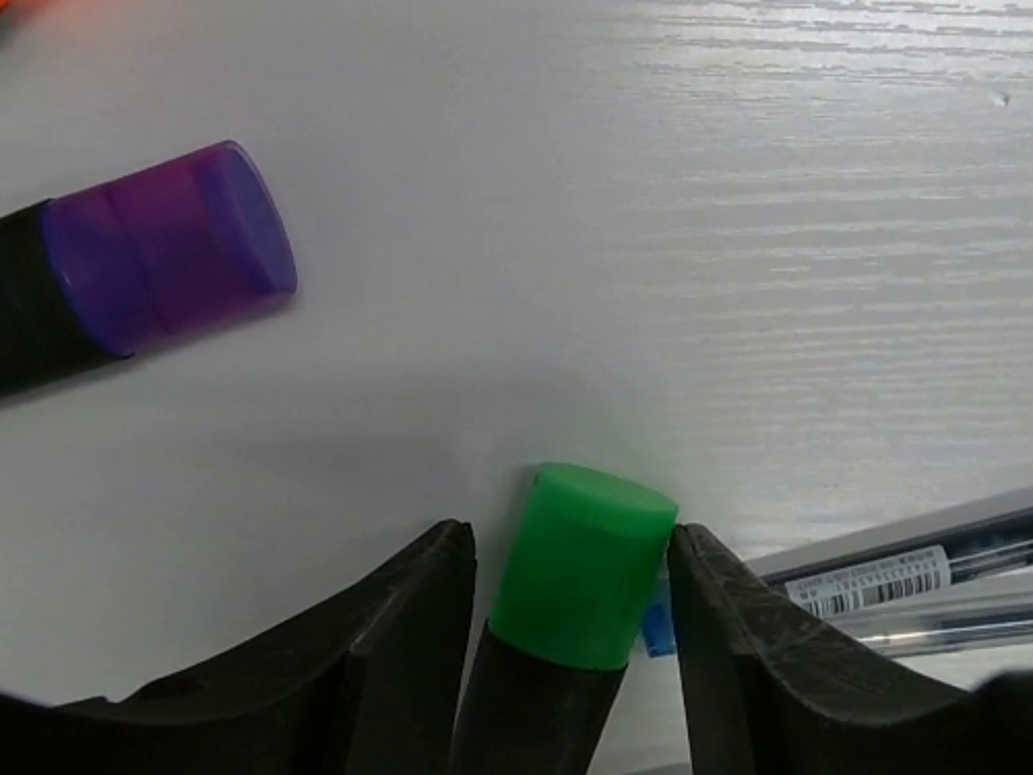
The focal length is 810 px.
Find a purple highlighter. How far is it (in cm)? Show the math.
Location: (139, 273)
Edge pixels: (66, 196), (120, 359)
Size in pixels = √((120 - 66)² + (359 - 196)²) = 172 px
Actual size ≈ 2.6 cm
Depth = focal length · actual size / size in pixels = 810 · 2.6 / 172 = 12.2 cm
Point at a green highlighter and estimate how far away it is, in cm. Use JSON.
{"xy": [577, 563], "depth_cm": 13.9}
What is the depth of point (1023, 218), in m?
0.140
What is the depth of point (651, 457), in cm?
14.9
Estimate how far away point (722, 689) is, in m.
0.084
